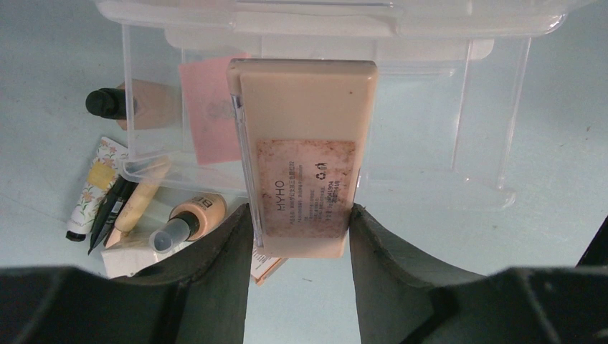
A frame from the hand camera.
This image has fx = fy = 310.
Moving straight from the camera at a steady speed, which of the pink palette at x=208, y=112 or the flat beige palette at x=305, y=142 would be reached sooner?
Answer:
the flat beige palette
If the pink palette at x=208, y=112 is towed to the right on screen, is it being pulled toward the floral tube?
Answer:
no
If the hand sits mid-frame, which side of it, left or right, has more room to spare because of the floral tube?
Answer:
right
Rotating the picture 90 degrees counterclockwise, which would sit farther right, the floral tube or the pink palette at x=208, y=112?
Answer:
the floral tube
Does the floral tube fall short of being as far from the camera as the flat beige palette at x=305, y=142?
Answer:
no
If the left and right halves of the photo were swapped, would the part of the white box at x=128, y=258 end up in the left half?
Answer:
no
